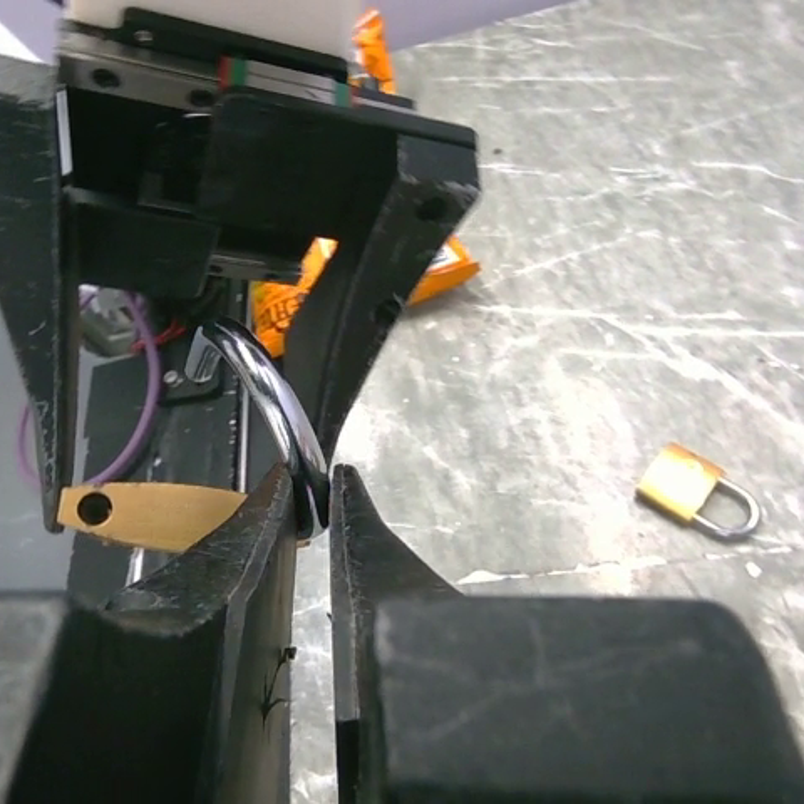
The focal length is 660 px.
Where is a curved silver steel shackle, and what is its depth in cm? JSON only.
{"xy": [226, 339], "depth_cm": 15.2}
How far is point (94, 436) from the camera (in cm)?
49.8
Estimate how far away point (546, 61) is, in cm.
56.3
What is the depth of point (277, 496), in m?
0.121
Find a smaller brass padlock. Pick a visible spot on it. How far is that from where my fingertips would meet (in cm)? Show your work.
Where the fingertips would meet: pixel (313, 480), depth ≈ 14.9 cm
Smaller brass padlock: pixel (680, 481), depth ≈ 35.8 cm
Forward = object depth - fingertip depth = 35.8 - 14.9 = 20.9 cm
Right of the fingertips ≈ 19.3 cm
Down from the fingertips ≈ 2.7 cm
Total distance = √(forward² + right² + down²) = √(20.9² + 19.3² + 2.7²) = 28.6 cm
